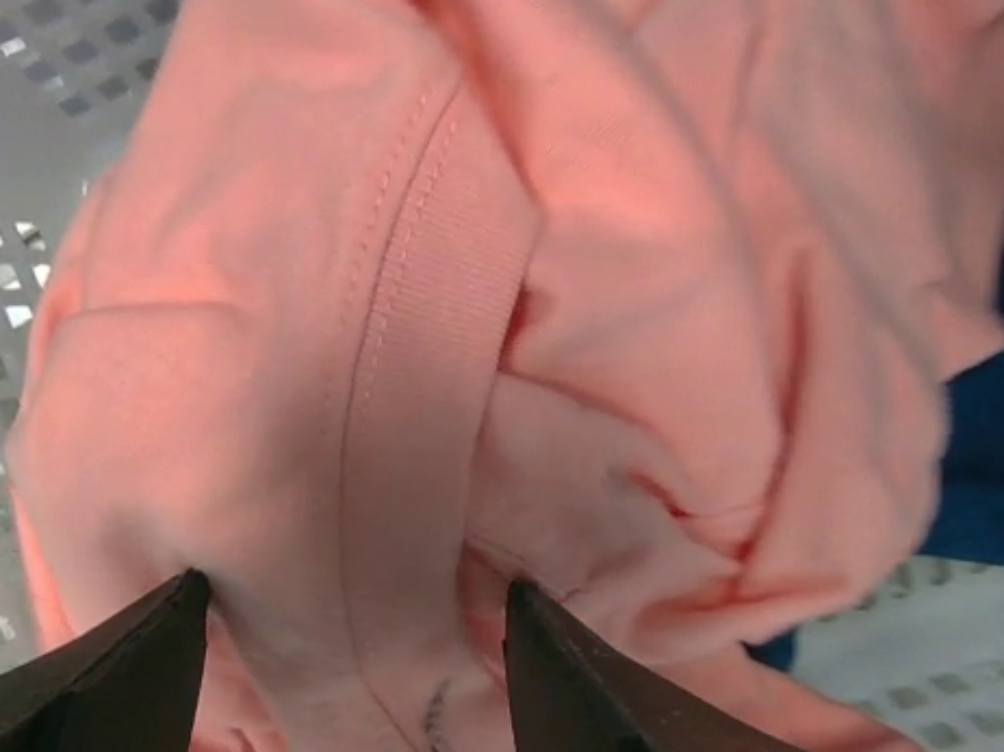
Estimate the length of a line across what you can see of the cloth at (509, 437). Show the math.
True span ≈ 15.8 cm
Endpoints: (14, 437), (944, 437)
Apparent span = 944 − 14 = 930 px
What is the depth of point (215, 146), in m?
0.128
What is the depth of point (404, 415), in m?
0.121
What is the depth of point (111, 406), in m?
0.128
